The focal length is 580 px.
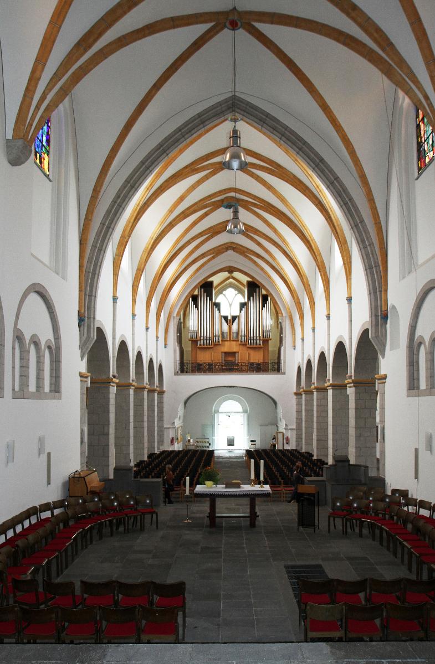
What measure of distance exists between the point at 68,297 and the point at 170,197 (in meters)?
9.27

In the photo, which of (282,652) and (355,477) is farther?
(355,477)

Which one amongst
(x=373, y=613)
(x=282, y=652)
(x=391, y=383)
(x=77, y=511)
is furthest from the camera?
(x=391, y=383)

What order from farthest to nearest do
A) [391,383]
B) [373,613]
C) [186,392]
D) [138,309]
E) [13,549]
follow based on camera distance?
[186,392], [138,309], [391,383], [13,549], [373,613]

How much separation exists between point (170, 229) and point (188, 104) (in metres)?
8.76

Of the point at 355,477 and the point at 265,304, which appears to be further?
the point at 265,304

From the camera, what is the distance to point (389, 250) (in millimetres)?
15141

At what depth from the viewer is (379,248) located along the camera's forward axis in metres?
15.3

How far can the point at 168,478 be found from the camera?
56.2ft

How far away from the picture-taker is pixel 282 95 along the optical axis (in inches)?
581

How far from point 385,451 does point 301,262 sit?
12.5 meters

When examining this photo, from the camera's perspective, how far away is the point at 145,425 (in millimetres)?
25500

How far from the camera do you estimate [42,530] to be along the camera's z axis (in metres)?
9.64

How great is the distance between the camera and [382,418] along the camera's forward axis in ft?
52.1

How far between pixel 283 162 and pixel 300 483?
10581 millimetres

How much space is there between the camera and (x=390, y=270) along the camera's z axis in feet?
49.5

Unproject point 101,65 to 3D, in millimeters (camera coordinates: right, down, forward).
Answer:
(-2577, -5908, 12922)

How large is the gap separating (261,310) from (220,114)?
2166 centimetres

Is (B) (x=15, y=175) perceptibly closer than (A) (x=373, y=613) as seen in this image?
No

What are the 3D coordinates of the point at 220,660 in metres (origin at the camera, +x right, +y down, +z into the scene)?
(0.03, 2.75, 4.88)

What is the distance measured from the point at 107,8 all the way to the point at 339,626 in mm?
10568

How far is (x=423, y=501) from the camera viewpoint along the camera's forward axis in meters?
11.7

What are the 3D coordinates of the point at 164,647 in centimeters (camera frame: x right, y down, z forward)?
(-47, 279, 515)
